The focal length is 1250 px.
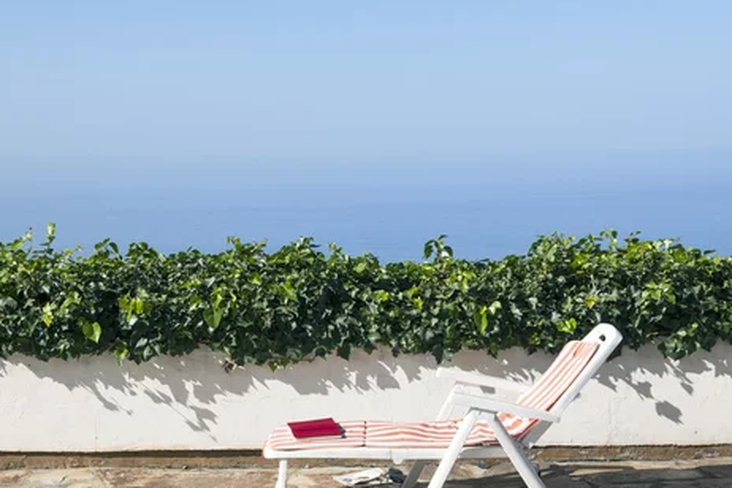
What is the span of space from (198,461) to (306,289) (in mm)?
1254

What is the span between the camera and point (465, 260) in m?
7.78

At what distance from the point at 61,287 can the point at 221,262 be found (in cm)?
97

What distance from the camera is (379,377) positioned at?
7.55 m

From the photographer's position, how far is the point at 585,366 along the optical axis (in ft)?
21.1

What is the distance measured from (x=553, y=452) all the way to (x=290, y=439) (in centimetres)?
210

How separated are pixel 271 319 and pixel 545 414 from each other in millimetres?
1888

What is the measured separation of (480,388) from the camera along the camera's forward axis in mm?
7776

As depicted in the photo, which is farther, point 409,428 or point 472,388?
point 472,388

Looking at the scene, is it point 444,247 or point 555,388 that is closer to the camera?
point 555,388

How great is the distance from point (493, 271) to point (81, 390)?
2592 millimetres

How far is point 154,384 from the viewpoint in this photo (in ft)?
24.7

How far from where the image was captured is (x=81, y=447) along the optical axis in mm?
7531

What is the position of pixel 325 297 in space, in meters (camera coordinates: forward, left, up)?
(7.46, 0.24, -0.32)

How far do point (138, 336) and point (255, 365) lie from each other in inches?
28.3

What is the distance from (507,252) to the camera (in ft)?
25.9

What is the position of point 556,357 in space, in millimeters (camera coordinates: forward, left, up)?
(7391, -1124, -667)

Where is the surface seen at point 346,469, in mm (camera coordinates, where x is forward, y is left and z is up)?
(7507, 119, -1356)

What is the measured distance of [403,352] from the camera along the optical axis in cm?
754

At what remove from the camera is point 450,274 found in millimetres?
7581
